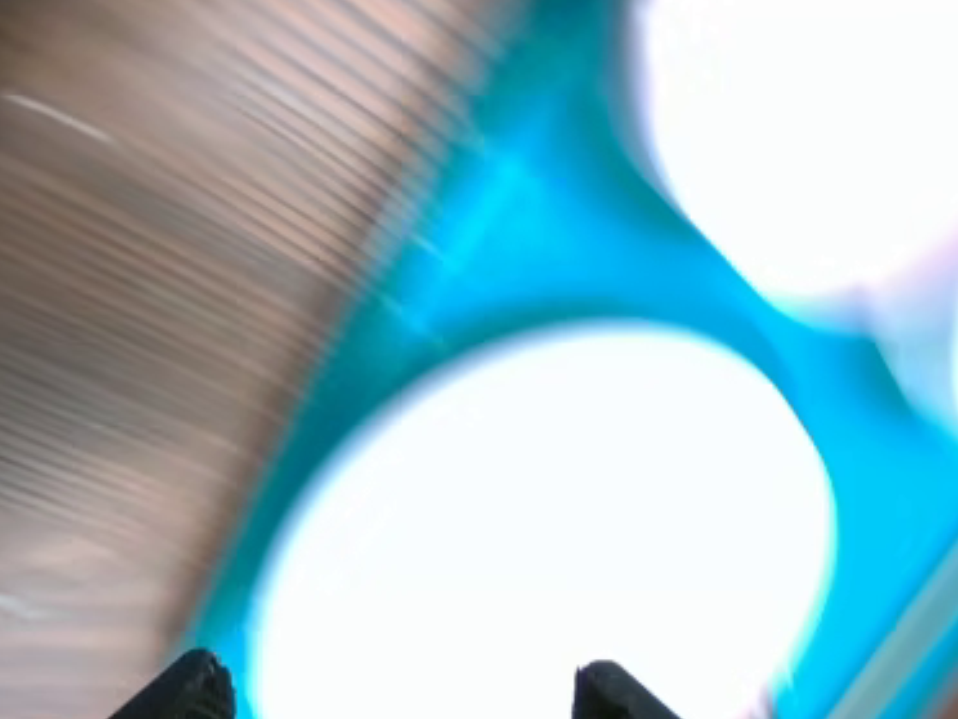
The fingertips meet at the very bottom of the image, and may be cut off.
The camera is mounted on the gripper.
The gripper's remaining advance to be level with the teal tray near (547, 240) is 148 millimetres.
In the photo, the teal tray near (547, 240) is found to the right of the gripper.
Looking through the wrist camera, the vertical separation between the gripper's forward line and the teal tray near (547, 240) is 11 millimetres up.
